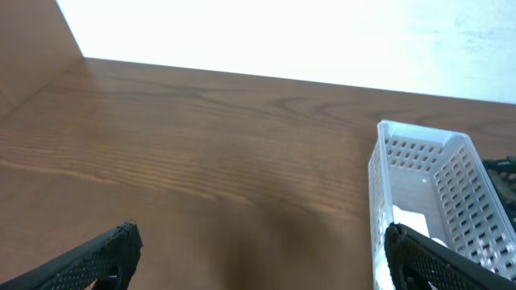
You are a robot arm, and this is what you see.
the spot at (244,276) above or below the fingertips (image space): below
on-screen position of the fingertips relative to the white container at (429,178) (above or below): below
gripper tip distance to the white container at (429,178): 43.5 cm
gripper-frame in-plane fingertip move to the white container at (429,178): right by 27.8 cm / down by 16.5 cm
